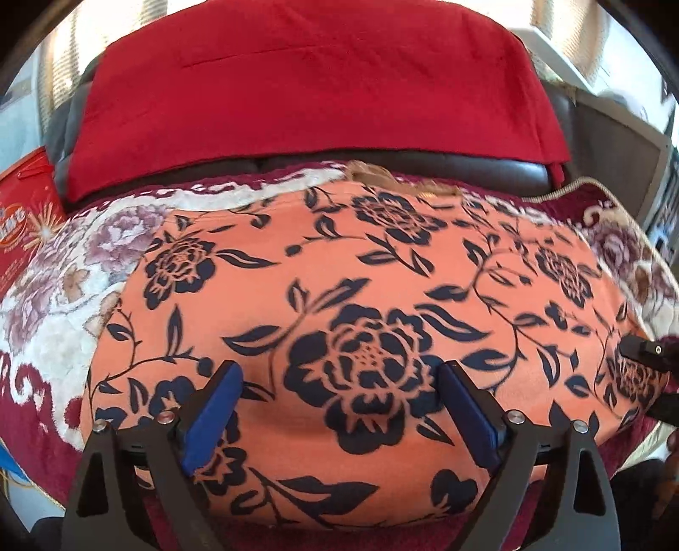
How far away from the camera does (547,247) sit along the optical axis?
0.197 m

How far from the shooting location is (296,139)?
0.382m

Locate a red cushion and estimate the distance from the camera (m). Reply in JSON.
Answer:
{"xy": [306, 89], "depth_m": 0.358}

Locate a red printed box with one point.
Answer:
[23,221]

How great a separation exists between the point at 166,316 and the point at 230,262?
5.5 centimetres

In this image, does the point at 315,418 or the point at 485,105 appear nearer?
the point at 315,418

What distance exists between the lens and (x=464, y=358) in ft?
0.371

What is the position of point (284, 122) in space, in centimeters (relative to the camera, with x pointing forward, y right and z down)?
(37.2, -9.1, -28.7)

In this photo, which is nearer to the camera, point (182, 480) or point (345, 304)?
point (182, 480)

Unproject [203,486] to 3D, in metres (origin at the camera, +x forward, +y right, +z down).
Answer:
(0.078, -0.059, 0.086)

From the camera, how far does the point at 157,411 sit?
0.337 feet

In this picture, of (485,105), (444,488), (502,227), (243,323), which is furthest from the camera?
(485,105)

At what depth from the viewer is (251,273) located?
0.152 metres

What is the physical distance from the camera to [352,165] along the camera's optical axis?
231 mm

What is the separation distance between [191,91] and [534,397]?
632 mm

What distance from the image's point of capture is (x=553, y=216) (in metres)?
0.385

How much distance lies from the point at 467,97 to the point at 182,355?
59.3 centimetres

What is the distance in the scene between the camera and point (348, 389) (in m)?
0.103

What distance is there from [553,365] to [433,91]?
1.620ft
